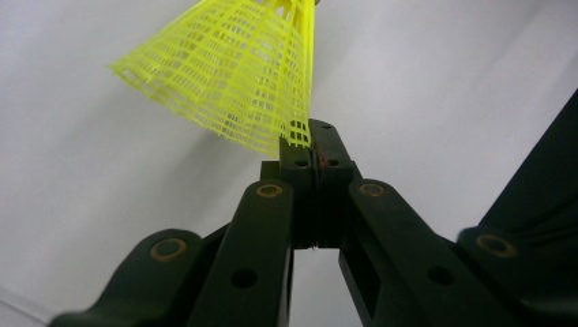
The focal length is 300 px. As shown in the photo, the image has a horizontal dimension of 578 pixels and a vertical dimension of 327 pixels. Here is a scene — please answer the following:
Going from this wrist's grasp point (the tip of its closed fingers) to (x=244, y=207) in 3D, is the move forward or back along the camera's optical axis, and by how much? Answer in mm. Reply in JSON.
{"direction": "back", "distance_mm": 35}

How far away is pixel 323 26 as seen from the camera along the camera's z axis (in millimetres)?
157

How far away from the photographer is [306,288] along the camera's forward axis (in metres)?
0.169

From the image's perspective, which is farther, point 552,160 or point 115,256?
point 552,160

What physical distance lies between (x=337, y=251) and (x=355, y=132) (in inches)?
2.70

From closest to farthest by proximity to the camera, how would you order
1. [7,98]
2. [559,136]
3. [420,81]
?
[7,98] → [420,81] → [559,136]

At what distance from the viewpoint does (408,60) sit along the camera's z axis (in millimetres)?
167

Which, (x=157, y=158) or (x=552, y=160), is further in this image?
(x=552, y=160)

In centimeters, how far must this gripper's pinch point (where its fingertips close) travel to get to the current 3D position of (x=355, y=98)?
7.2

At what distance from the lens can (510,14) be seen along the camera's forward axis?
176mm

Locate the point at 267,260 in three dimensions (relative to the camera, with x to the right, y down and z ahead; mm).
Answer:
(-4, 18, 56)

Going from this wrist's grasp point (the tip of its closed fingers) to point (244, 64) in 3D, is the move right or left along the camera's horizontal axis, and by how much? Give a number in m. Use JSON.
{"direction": "left", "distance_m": 0.019}

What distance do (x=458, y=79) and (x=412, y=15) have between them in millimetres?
47

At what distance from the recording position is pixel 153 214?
15.0 cm

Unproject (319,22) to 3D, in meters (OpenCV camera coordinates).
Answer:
(0.016, -0.075, 0.156)

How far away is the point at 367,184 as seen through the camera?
0.083 meters

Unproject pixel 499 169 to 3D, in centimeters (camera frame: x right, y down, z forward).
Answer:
(13.3, 0.4, 18.5)

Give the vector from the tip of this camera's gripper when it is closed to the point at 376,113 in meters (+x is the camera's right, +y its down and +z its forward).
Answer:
(0.045, -0.024, 0.059)

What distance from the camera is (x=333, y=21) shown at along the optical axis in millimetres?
157

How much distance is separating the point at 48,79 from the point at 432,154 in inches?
8.02

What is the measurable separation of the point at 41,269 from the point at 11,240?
19 mm

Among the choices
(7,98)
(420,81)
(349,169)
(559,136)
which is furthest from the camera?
(559,136)

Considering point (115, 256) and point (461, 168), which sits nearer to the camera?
point (115, 256)

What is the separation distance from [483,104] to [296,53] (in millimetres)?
142

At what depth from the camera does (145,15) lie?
0.140m

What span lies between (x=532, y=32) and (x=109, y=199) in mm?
260

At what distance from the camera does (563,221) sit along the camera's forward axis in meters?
0.257
